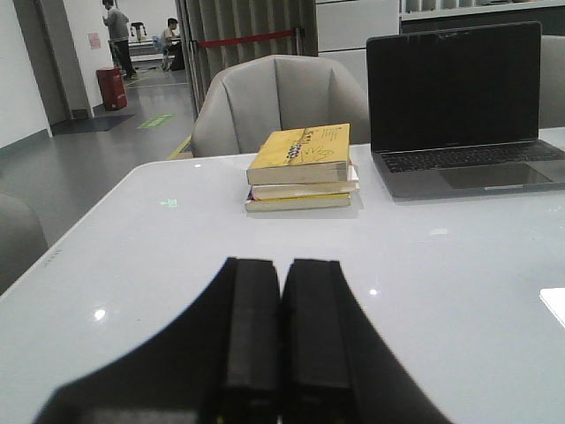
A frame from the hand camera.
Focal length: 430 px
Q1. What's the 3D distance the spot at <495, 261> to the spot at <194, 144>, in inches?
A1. 29.8 in.

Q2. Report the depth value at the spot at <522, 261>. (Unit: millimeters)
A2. 454 mm.

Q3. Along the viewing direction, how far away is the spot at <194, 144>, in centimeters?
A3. 104.7 cm.

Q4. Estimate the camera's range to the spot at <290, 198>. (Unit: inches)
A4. 24.8 in.

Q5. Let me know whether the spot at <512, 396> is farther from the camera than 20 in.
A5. No.

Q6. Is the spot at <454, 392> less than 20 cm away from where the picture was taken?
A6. No.

